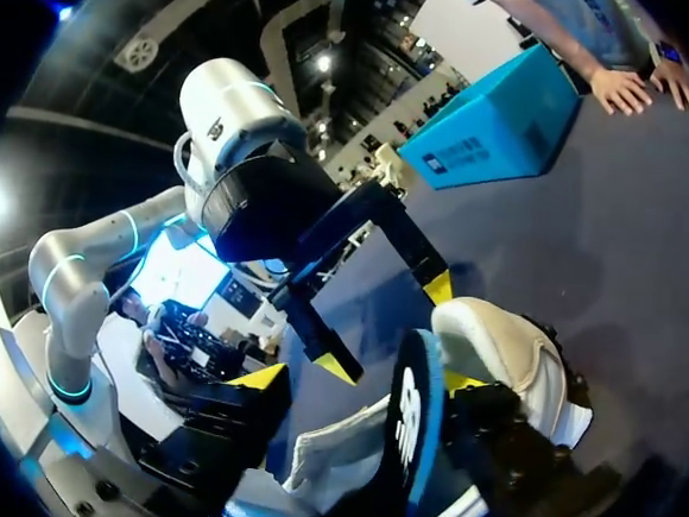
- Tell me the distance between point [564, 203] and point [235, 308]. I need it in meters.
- That's roughly 4.860 meters.
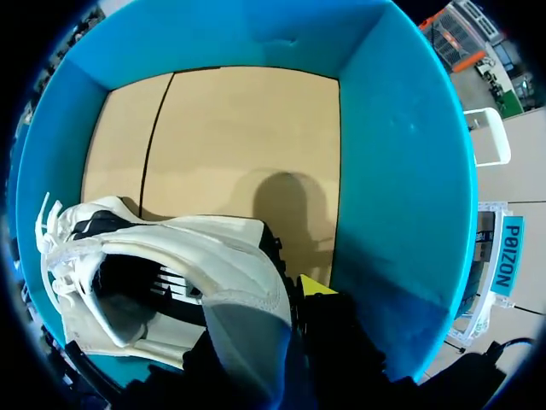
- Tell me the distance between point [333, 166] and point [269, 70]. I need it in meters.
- That's roughly 0.138 meters.
